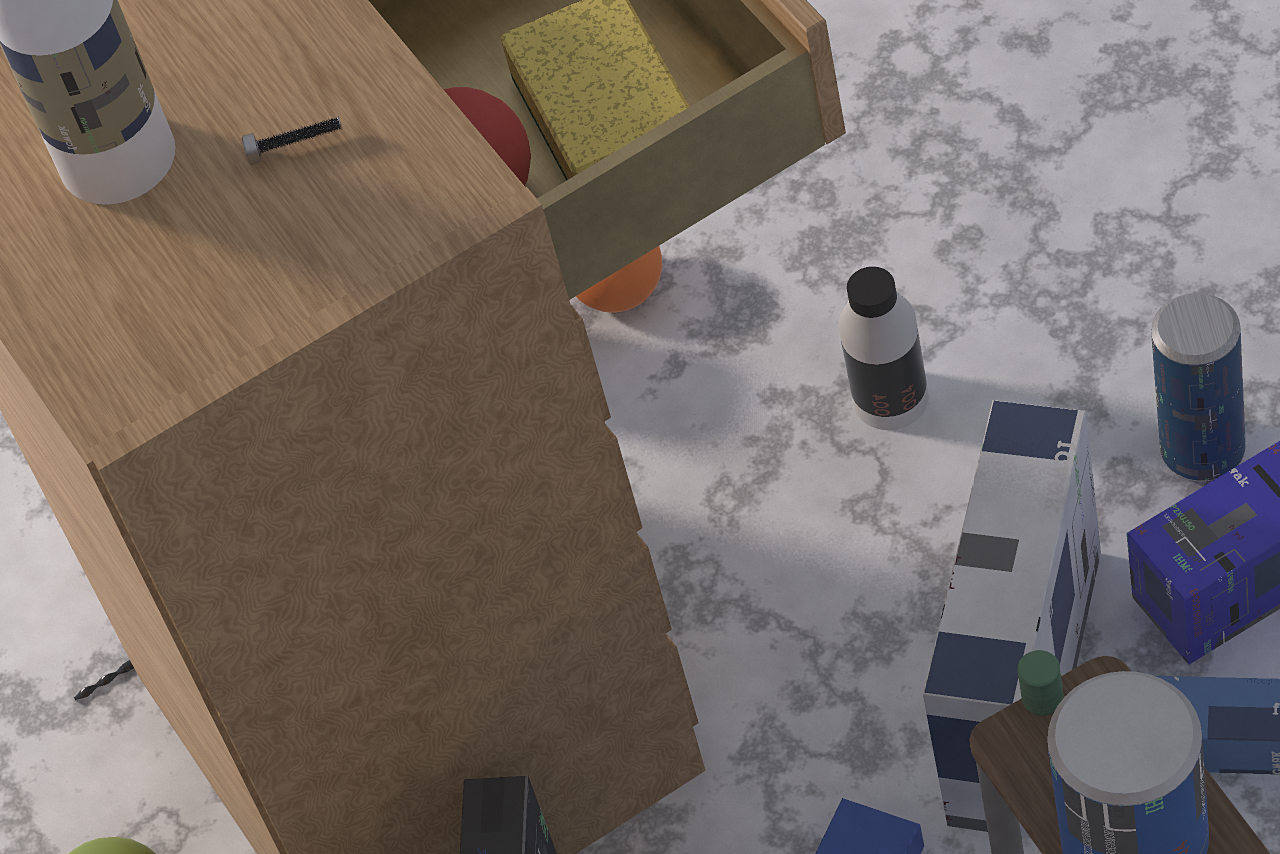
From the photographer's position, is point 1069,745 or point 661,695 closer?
point 1069,745

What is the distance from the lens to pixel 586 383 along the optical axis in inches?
76.04

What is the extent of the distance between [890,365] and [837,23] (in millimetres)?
354

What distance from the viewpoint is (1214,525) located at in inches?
87.44

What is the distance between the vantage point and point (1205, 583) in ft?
7.215

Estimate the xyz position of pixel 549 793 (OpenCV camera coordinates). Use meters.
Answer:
(-0.053, 0.215, 2.185)

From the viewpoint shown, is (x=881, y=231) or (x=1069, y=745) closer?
(x=1069, y=745)

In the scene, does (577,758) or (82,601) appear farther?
(82,601)

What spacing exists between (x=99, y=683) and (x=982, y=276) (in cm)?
63.0

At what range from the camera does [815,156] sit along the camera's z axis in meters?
2.525

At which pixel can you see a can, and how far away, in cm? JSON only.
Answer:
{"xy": [1199, 386], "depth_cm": 224.0}

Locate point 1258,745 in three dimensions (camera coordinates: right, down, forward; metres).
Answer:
(0.361, 0.186, 2.178)

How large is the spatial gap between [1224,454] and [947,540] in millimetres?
180

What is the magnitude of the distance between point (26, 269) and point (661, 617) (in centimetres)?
49.0

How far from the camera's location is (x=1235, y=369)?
224.5 centimetres

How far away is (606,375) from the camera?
244.8 centimetres

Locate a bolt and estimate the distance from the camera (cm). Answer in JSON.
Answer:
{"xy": [286, 139], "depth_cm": 185.0}

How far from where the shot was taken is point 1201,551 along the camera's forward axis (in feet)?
7.258

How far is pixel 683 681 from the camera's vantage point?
2226mm
